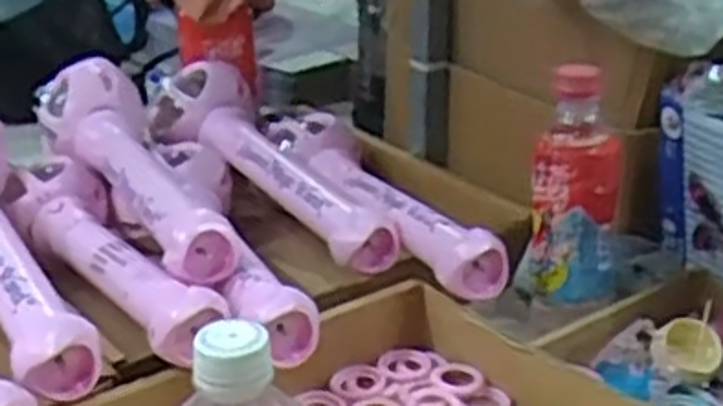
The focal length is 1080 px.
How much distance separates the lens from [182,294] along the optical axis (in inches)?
26.30

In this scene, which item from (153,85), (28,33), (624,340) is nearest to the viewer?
(624,340)

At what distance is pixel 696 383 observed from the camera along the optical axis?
2.337 feet

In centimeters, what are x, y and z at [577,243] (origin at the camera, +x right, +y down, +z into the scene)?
(14.9, 2.8, 74.1)

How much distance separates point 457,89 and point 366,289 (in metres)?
0.255

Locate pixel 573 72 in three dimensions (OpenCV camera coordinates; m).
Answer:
(0.142, -0.088, 0.718)

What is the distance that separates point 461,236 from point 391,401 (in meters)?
0.124

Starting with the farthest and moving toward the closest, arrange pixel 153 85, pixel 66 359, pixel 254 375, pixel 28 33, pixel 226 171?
pixel 28 33 > pixel 153 85 > pixel 226 171 > pixel 66 359 > pixel 254 375

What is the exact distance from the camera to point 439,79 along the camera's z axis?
955 mm

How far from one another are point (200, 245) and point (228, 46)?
1.242 ft

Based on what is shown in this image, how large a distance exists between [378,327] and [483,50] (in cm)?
29.0

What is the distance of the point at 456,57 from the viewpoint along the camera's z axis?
93.9 centimetres

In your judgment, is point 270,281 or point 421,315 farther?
point 421,315

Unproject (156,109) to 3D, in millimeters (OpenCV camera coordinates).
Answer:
(-184, -84, 977)

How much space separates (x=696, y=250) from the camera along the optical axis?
2.666ft

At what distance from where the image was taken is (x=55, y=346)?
0.612 meters

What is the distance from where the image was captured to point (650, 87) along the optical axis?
0.781 metres

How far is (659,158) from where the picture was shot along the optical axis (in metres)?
0.838

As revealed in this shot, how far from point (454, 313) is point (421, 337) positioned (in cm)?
3.7

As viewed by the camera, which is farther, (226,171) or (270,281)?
(226,171)

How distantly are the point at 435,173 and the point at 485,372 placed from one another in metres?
0.264

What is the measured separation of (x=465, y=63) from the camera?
92.9 cm

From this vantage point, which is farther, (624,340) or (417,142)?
(417,142)
